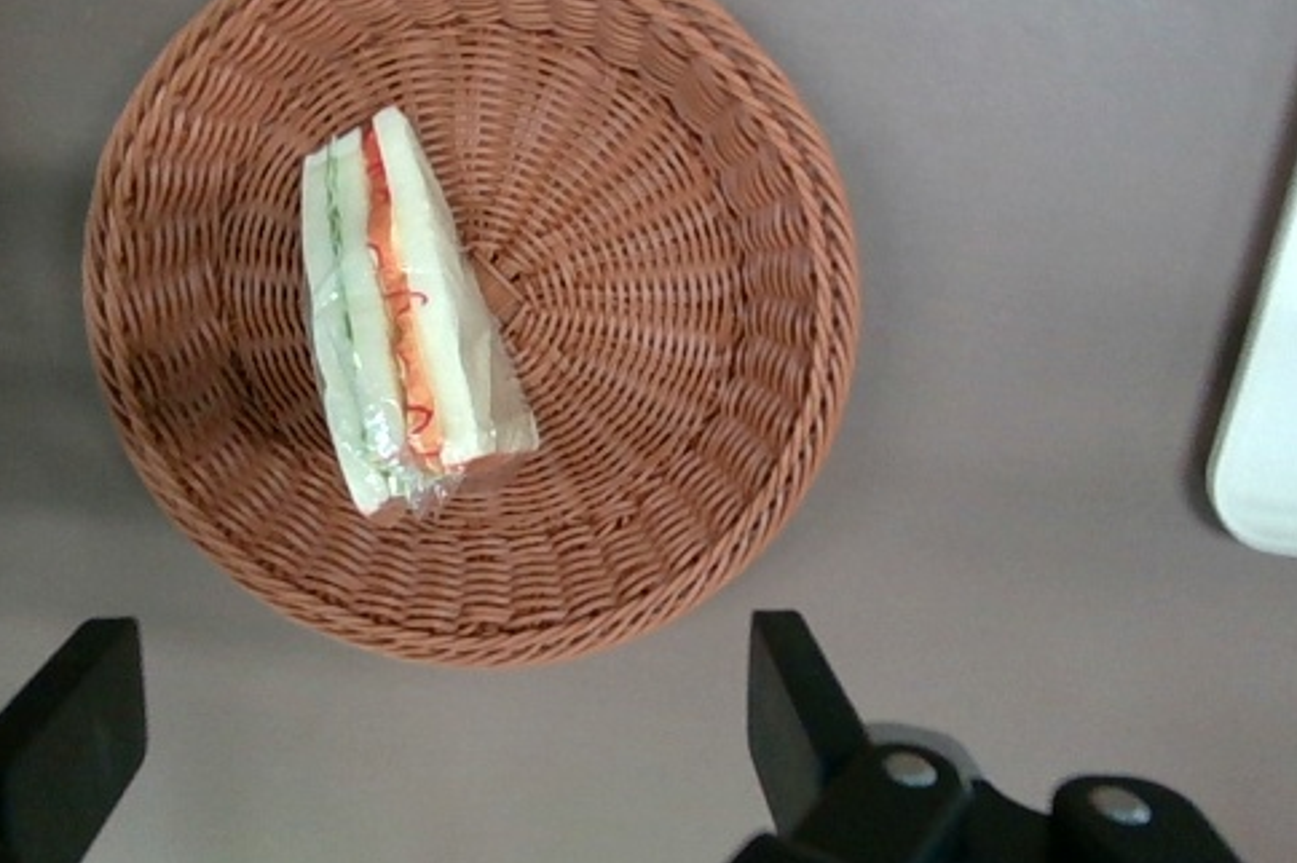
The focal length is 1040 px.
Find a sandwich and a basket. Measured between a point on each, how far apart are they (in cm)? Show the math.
Sandwich: at (400, 314), depth ~ 35.3 cm
Basket: at (652, 274), depth ~ 42.3 cm
Difference in the image plane ~ 9.1 cm
Depth difference = 42.3 - 35.3 = 7.0 cm
Distance = sqrt(difference in the image plane**2 + depth difference**2) = sqrt(9.1**2 + 7.0**2) = 11.5 cm
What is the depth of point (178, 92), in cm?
37.7
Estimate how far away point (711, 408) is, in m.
0.440
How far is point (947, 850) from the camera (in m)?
0.094
